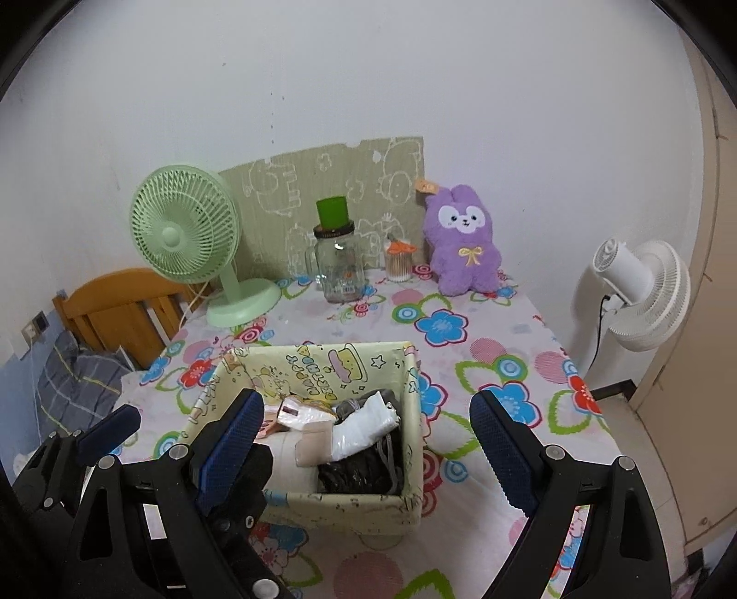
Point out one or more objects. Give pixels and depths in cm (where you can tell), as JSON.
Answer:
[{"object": "white fan", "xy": [640, 295]}, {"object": "pale yellow cartoon-print box", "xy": [349, 507], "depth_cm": 13.9}, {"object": "purple plush bunny", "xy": [465, 243], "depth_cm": 46.5}]

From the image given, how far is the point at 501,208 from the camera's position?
0.540 metres

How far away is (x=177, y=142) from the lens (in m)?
0.452

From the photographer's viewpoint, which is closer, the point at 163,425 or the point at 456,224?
the point at 163,425

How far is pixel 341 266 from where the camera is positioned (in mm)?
479

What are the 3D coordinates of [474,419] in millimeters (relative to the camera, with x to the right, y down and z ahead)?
(46, 44, 109)

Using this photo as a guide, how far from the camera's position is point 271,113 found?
1.451 feet

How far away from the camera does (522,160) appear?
1.557 ft

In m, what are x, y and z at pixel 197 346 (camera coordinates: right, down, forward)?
(-0.316, 0.057, 0.463)

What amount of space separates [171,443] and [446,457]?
0.343 meters

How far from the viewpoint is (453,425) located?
279 millimetres

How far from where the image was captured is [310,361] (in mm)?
272

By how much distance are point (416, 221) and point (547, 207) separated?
1.055 ft

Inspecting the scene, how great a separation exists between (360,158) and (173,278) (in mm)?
421

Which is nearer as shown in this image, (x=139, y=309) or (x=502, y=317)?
(x=502, y=317)

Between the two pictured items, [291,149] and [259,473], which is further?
[291,149]

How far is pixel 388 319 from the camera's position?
1.510ft

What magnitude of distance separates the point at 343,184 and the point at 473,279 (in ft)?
1.033
